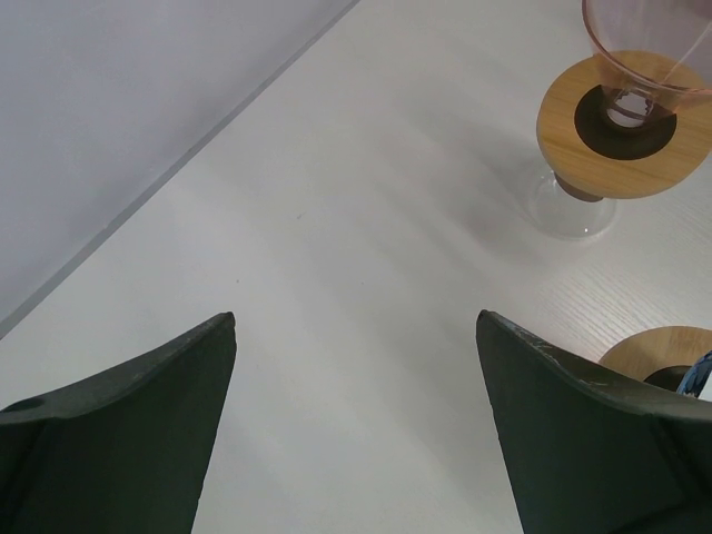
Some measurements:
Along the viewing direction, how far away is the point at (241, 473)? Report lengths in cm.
The point at (241, 473) is at a depth of 45.2 centimeters.
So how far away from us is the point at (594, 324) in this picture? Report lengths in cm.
In camera coordinates, the point at (594, 324) has a depth of 41.9 centimeters.
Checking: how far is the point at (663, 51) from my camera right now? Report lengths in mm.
The point at (663, 51) sits 325 millimeters from the camera.
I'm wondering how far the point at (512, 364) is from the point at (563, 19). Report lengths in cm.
Straight-line distance, the point at (563, 19) to the point at (512, 364): 54.9 centimeters.
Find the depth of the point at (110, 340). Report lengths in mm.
The distance between the lens and the point at (110, 340) is 527 millimeters.
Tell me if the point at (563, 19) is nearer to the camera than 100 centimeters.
yes
